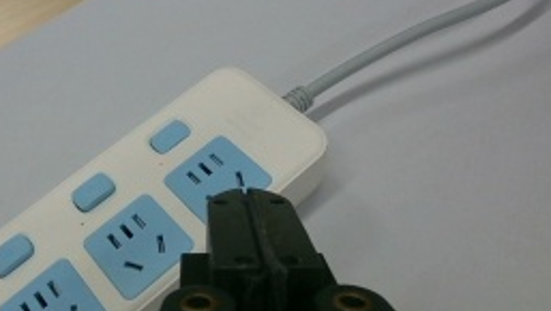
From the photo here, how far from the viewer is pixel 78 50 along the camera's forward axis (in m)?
0.29

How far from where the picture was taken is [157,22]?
0.30 metres

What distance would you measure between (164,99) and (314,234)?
0.378 feet

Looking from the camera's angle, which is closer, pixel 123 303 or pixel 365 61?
pixel 123 303

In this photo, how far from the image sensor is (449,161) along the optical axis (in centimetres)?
23.9

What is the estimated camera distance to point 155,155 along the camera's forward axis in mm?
203

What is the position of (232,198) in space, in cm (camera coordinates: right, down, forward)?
(-1.2, 1.2, 12.8)

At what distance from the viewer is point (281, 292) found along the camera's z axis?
7.9 cm

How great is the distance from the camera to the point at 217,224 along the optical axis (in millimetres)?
100

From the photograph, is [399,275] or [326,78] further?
[326,78]

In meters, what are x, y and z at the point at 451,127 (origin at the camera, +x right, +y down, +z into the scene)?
(0.087, -0.013, 0.251)

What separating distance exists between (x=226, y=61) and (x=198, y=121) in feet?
0.25

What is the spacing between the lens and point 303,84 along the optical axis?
267 millimetres

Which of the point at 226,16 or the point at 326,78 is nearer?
the point at 326,78

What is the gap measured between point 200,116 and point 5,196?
11.3 centimetres

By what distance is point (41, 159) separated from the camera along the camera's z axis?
239 millimetres

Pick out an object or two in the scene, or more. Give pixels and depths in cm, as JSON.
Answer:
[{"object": "strip", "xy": [129, 249], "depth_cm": 17.7}]

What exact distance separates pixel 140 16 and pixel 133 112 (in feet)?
0.27
